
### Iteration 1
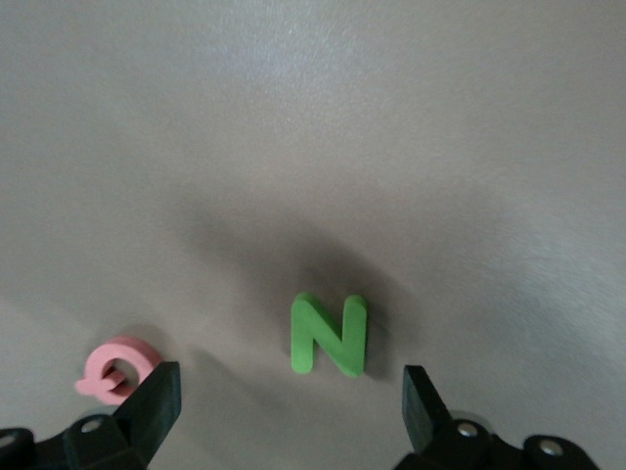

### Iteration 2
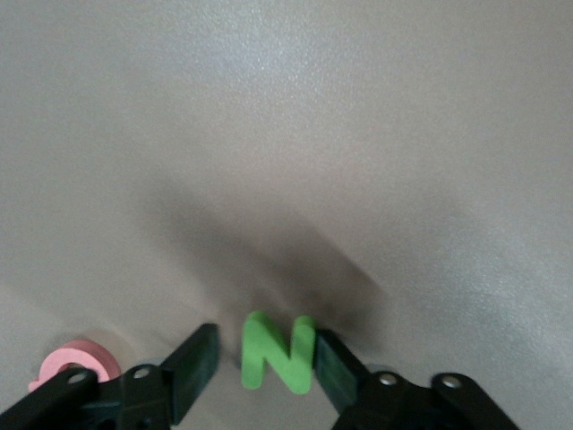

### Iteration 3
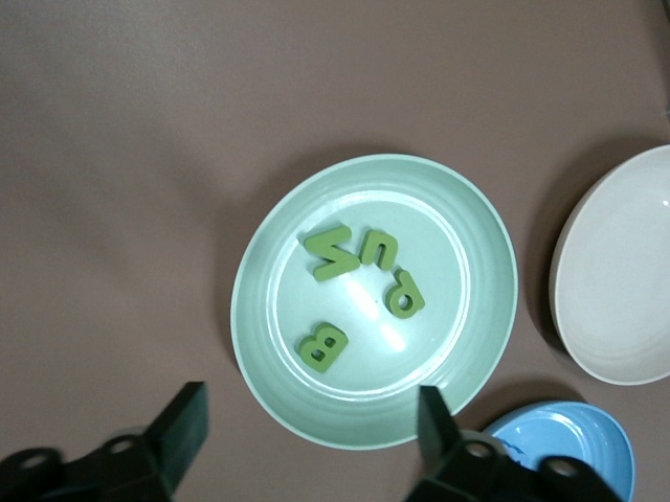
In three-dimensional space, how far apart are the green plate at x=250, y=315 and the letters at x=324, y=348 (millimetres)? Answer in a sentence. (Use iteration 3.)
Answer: Measured in 3D, the distance from the green plate at x=250, y=315 to the letters at x=324, y=348 is 57 mm.
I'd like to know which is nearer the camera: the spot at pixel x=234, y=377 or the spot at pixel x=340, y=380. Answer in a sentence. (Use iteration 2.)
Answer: Of the spot at pixel x=234, y=377 and the spot at pixel x=340, y=380, the one in front from the camera's view is the spot at pixel x=340, y=380.
